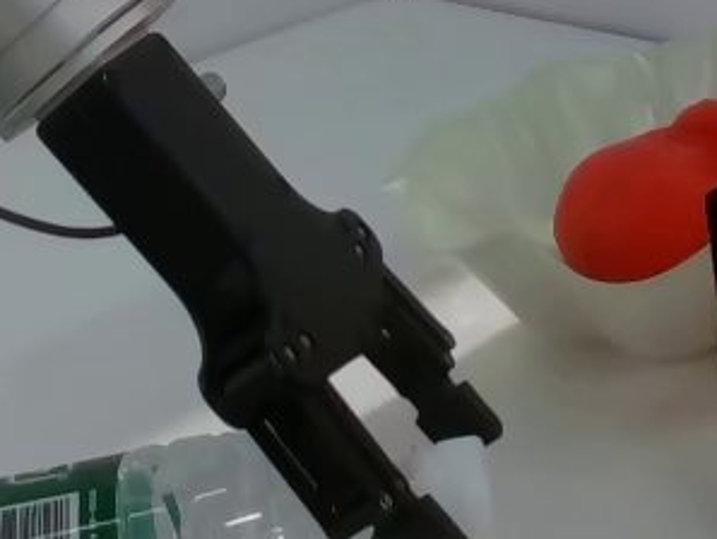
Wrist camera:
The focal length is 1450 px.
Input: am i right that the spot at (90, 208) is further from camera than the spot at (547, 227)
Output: Yes.
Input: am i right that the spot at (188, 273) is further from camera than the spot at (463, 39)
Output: No.
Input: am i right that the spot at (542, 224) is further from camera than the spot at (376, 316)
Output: Yes.
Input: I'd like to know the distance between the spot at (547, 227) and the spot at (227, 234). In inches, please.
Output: ~10.9 inches.
